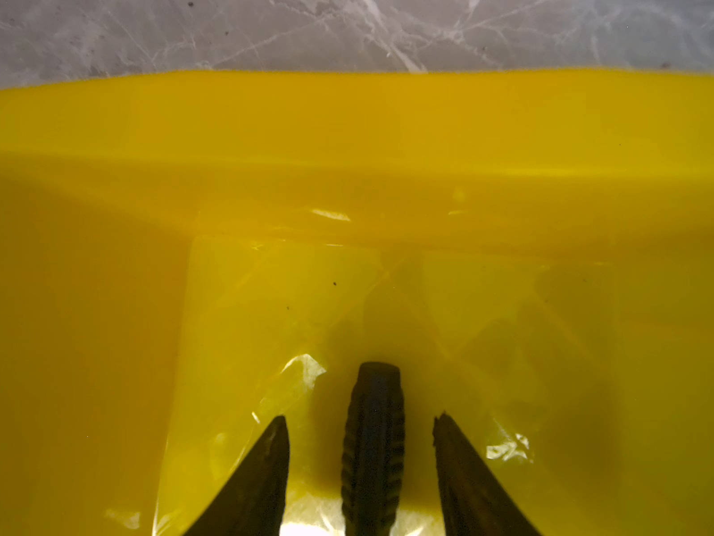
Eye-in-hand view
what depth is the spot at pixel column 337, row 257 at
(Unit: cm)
Roughly 11.7 centimetres from the viewpoint.
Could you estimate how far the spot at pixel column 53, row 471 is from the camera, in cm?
About 8.0 centimetres.
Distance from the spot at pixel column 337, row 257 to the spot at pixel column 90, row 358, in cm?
About 7.9 centimetres.
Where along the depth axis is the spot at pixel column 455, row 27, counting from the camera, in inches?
The depth is 4.8 inches.
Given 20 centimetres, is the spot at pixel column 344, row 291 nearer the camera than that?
yes
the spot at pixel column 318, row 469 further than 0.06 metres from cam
yes
